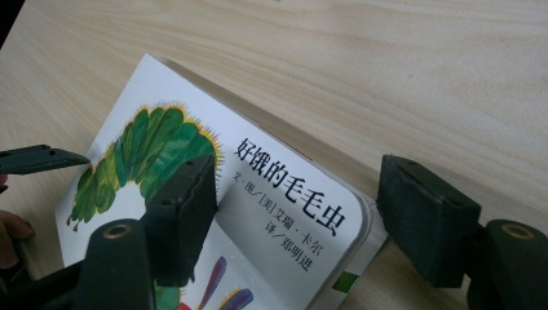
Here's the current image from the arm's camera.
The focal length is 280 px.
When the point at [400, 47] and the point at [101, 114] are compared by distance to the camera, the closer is the point at [400, 47].
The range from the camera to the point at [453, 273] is 6.8 centimeters.
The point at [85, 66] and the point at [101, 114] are 6.5 centimeters apart.
